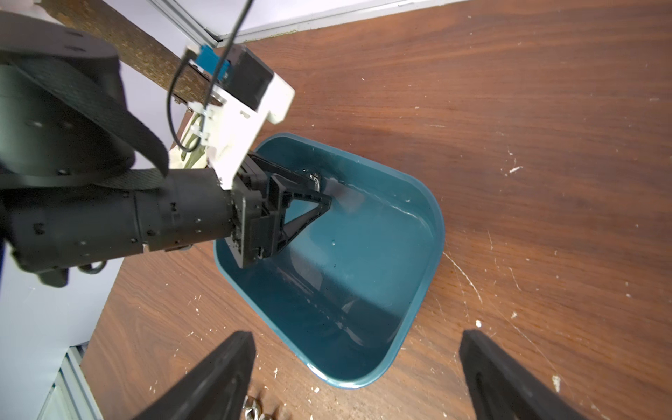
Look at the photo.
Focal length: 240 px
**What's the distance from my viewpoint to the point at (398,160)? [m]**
roughly 0.279 m

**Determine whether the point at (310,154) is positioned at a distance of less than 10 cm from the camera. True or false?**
false

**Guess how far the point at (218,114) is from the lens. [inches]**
roughly 7.3 in

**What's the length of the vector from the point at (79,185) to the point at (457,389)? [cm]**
roughly 29.7 cm

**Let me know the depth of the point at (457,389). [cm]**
roughly 19.5 cm

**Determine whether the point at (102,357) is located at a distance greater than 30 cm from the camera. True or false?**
true

